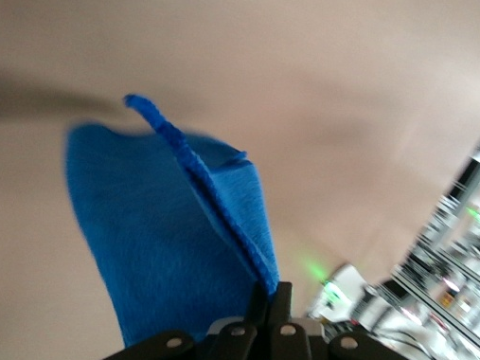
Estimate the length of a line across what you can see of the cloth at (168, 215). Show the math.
Physical size ≈ 9.8 cm
Endpoints: (89, 246), (258, 181)
Apparent size = √((258 − 89)² + (246 − 181)²) = 181 px
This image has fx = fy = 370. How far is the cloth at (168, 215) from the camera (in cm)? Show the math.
Distance = focal length × physical size ÷ apparent size = 370 × 9.8 ÷ 181 = 20.0 cm
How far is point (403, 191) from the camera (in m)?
1.263
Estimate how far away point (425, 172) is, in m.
1.318
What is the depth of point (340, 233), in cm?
106.9
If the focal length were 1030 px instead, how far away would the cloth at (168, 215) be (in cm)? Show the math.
Distance = focal length × physical size ÷ apparent size = 1030 × 9.8 ÷ 181 = 55.8 cm
